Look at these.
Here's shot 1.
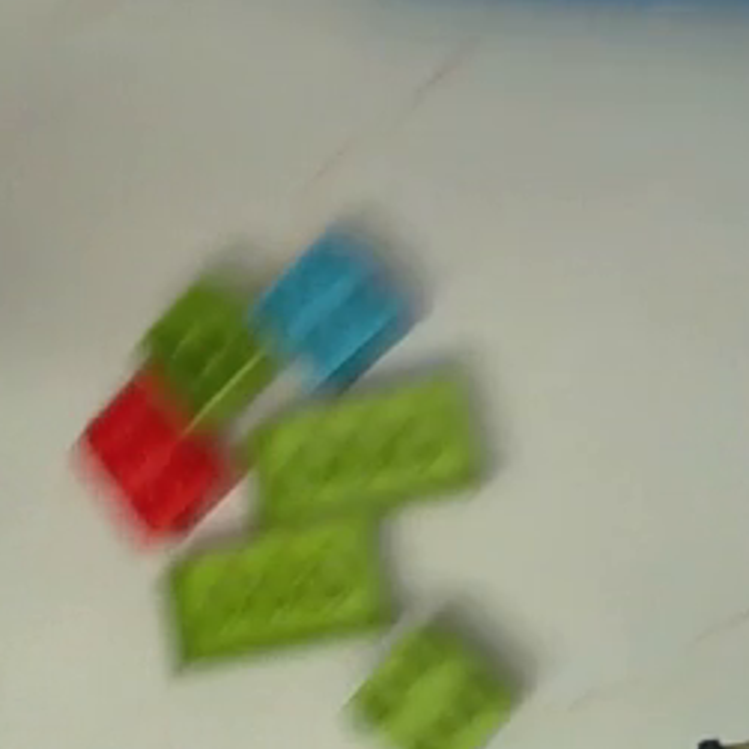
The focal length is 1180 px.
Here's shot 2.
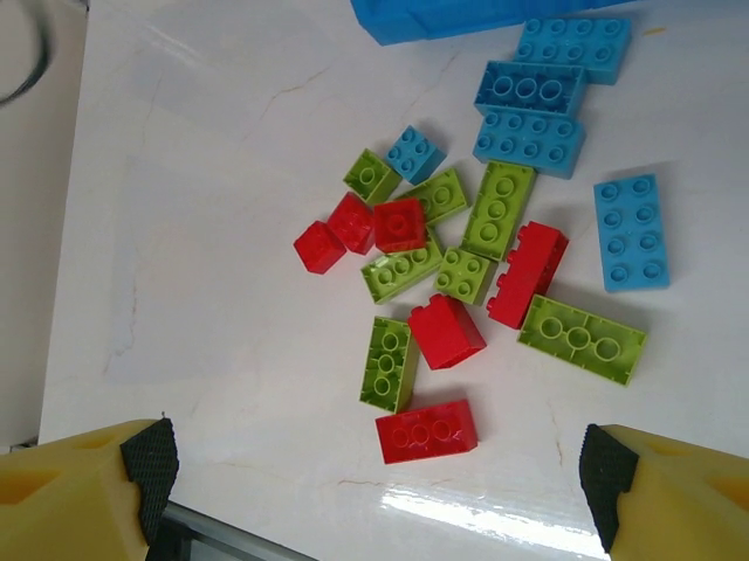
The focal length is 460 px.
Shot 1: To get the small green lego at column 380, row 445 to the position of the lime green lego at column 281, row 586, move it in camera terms 27 mm to the left, 39 mm down and 7 mm forward.
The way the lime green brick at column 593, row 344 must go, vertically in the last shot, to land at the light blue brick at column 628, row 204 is up.
